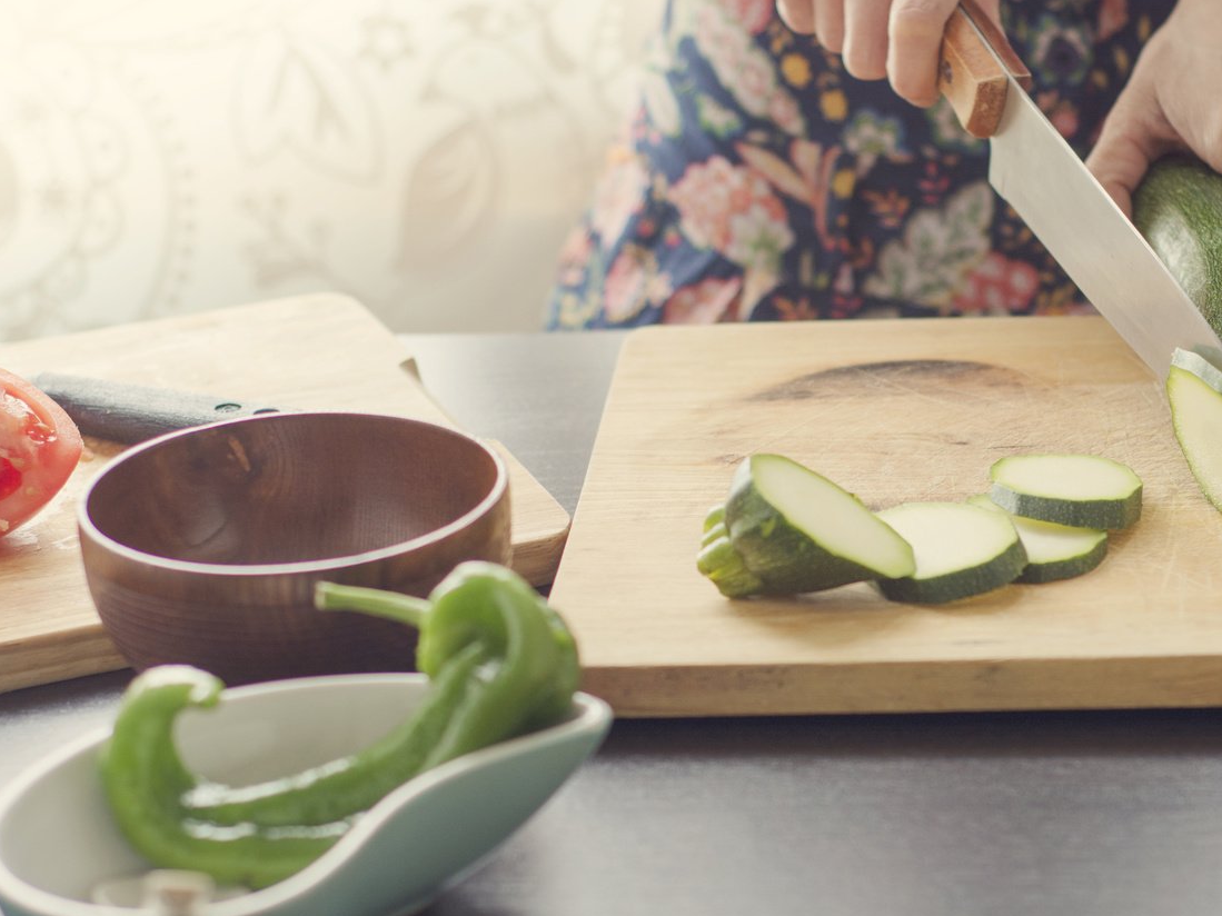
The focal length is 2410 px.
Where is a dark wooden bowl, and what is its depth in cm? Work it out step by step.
Location: (285, 533)
Edge pixels: (89, 577), (506, 495)
Size in the image = √((506 - 89)² + (577 - 495)²) = 425 px
True size ≈ 14.2 cm
Distance from the camera = focal length × true size / size in the image = 2410 × 14.2 / 425 = 80.5 cm
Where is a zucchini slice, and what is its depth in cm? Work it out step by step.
Location: (796, 535)
Edge pixels: (705, 525), (910, 547)
Size in the image = √((910 - 705)² + (547 - 525)²) = 206 px
True size ≈ 7.2 cm
Distance from the camera = focal length × true size / size in the image = 2410 × 7.2 / 206 = 84.2 cm
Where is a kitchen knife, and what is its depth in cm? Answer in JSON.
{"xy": [1074, 208], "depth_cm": 103.1}
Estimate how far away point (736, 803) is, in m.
0.764
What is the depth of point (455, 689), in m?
0.666
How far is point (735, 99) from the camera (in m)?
1.322
